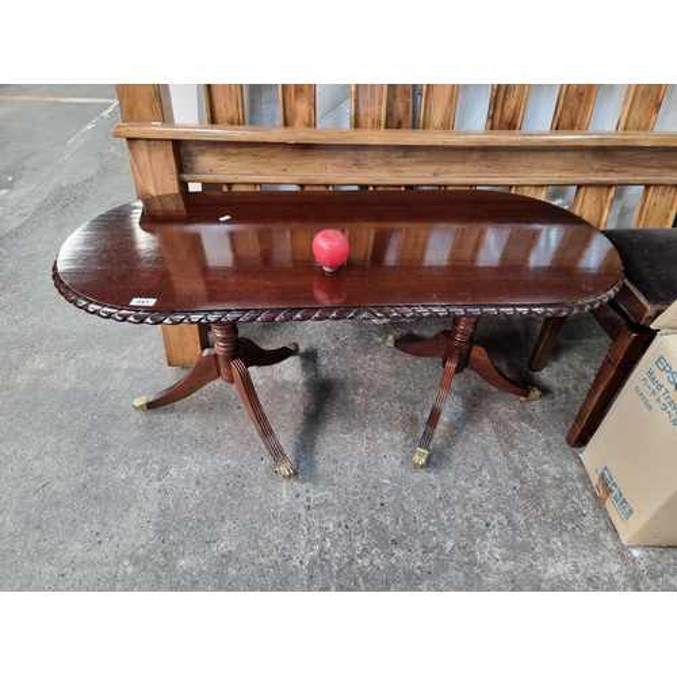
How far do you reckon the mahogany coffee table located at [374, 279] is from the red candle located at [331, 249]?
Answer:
approximately 11 cm
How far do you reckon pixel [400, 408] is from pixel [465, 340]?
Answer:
approximately 27 cm
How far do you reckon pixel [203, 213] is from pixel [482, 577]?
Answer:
approximately 102 cm
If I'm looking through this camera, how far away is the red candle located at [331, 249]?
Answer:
approximately 122 cm
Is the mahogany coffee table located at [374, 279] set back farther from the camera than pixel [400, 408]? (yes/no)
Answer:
no
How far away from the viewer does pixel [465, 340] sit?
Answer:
approximately 162 cm
